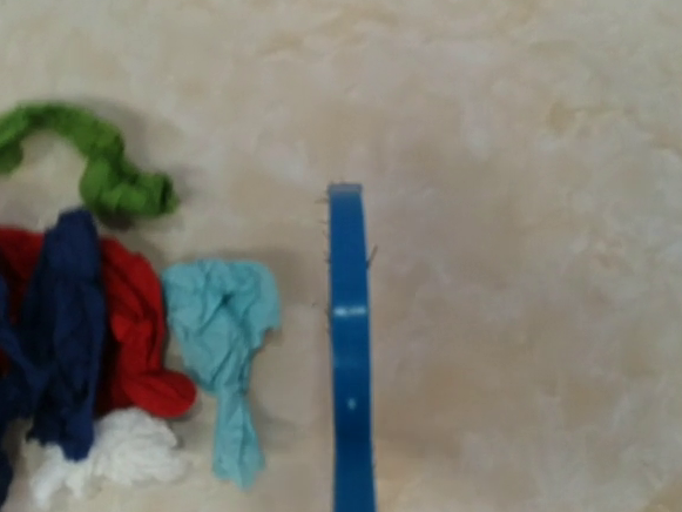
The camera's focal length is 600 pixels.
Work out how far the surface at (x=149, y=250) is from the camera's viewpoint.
218 millimetres.
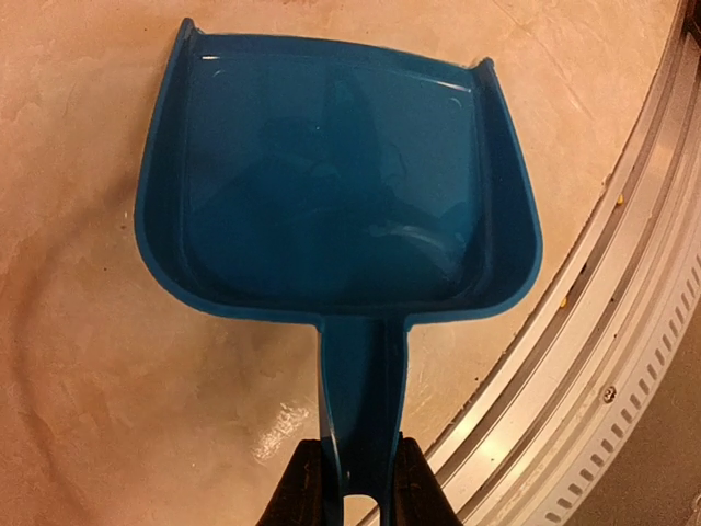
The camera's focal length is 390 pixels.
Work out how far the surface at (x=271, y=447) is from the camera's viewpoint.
141 millimetres.
